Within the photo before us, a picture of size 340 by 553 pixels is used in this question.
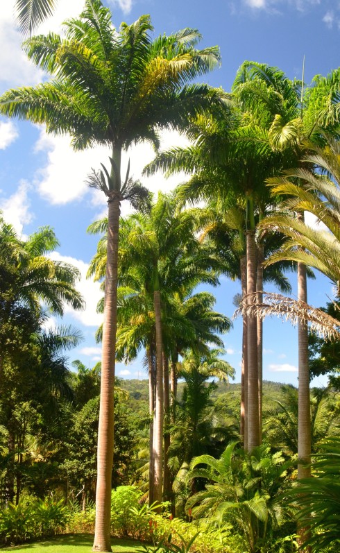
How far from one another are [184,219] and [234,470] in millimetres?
9949

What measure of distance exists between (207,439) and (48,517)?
10283 millimetres

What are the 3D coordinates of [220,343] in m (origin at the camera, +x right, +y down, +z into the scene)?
(3.32, 4.44, 31.98)

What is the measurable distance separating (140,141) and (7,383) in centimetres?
916

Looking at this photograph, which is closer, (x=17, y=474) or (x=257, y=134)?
(x=257, y=134)

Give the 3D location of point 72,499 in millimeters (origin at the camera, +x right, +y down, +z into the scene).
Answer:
(-3890, 8887, 19359)

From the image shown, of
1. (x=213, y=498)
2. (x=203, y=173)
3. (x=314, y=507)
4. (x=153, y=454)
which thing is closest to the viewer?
(x=314, y=507)

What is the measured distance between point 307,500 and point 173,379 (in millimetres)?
23876

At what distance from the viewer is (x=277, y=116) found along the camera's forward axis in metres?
12.1

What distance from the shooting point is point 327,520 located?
16.0 ft

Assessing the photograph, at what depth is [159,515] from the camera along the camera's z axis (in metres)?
12.9

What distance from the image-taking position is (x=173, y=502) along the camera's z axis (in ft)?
66.2

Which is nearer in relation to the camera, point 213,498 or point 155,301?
point 213,498

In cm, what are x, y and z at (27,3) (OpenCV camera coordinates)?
(-232, -444, 790)

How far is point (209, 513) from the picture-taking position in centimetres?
1137

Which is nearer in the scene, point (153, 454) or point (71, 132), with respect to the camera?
point (71, 132)

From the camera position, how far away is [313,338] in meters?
16.0

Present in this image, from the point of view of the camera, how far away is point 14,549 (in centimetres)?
1079

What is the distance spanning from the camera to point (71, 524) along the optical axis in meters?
13.3

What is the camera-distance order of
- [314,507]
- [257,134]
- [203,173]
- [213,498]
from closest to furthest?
1. [314,507]
2. [213,498]
3. [257,134]
4. [203,173]

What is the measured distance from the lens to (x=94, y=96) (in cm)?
1238

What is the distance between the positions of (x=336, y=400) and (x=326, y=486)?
25780mm

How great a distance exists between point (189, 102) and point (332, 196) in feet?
16.5
